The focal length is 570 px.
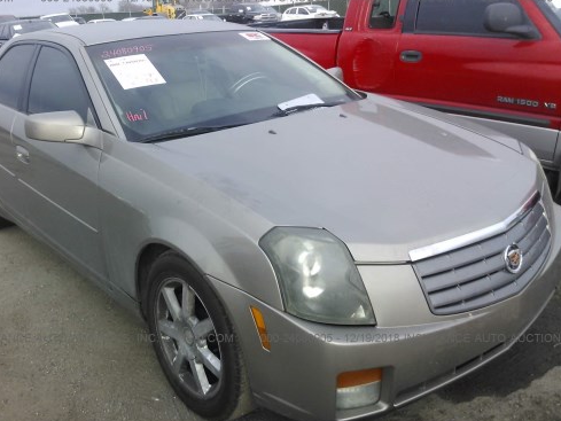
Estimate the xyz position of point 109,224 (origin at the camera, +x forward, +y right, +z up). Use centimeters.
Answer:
(268, -81, -7)

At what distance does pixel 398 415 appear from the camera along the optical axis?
2.48m

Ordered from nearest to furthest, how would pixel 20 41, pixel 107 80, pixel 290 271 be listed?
pixel 290 271
pixel 107 80
pixel 20 41

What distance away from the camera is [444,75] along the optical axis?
15.2 feet

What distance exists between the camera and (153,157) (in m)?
2.50

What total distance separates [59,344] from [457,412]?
6.67 ft

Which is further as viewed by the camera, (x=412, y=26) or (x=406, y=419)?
(x=412, y=26)

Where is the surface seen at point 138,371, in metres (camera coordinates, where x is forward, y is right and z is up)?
(2.82, -0.70, -0.79)

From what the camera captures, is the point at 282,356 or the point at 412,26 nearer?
the point at 282,356

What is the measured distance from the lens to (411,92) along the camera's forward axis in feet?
16.1

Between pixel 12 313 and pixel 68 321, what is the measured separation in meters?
0.40

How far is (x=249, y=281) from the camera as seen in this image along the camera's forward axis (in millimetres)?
1993

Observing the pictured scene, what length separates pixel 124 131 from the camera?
2.69 meters

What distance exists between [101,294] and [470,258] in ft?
7.73

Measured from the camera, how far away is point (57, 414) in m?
2.54

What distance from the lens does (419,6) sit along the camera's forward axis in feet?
15.9

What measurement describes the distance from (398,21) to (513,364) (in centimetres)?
322

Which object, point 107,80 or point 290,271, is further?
point 107,80

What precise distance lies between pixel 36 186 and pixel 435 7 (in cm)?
344

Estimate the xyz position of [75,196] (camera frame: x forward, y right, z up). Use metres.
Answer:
(2.92, -1.06, 0.07)

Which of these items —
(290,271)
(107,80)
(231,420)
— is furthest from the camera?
(107,80)

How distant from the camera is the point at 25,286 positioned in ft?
12.1

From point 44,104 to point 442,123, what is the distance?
2283 millimetres
